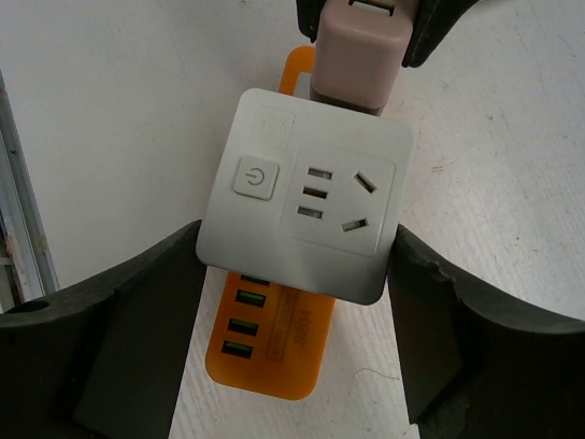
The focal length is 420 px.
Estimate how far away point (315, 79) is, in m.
0.135
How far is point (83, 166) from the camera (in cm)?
21.5
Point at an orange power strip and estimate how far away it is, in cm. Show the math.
Location: (267, 342)
Endpoints: (214, 324), (322, 352)
Apparent size = √((322 − 214)² + (352 − 324)²) = 112 px
True size ≈ 4.5 cm
Distance from the camera = focal length × true size / apparent size = 420 × 4.5 / 112 = 16.9 cm
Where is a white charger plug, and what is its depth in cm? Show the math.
Location: (303, 212)
Endpoints: (218, 174), (398, 217)
Apparent size = √((398 − 218)² + (217 − 174)²) = 185 px
True size ≈ 5.7 cm
Distance from the camera = focal length × true size / apparent size = 420 × 5.7 / 185 = 12.9 cm
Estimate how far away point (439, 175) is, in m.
0.232
